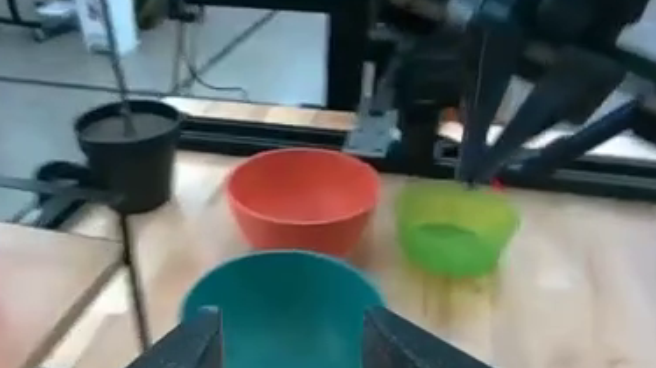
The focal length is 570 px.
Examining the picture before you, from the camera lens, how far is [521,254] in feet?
1.967

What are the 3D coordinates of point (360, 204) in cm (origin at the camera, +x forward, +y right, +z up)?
(57.5, 3.0, -2.1)

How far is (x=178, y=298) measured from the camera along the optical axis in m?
0.509

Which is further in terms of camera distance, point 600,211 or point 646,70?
point 600,211

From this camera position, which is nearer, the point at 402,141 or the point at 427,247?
the point at 427,247

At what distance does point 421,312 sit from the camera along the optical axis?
51.4 centimetres

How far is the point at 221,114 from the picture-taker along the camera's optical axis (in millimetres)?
878

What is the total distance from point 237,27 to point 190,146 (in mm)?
3687

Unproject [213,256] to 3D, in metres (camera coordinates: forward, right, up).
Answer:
(0.567, -0.118, -0.074)

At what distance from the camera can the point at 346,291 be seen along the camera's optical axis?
44.3 cm

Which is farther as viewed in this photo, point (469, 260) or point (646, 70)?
point (469, 260)

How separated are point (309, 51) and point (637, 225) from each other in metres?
3.372

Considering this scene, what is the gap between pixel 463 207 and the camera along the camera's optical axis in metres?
0.641

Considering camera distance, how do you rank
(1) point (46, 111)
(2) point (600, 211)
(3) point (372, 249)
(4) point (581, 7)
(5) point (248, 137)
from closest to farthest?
(4) point (581, 7)
(3) point (372, 249)
(2) point (600, 211)
(5) point (248, 137)
(1) point (46, 111)

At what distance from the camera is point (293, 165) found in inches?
24.17

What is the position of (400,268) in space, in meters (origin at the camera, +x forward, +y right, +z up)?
(0.567, 0.069, -0.084)

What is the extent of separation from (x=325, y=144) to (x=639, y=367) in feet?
1.471

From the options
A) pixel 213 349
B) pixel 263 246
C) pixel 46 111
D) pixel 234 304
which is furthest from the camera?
pixel 46 111

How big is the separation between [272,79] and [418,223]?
2902 mm

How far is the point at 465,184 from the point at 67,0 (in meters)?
5.152

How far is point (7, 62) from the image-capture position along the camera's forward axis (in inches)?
149.25

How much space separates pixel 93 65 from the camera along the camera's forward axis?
3757 mm

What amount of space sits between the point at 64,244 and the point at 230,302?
6.02 inches
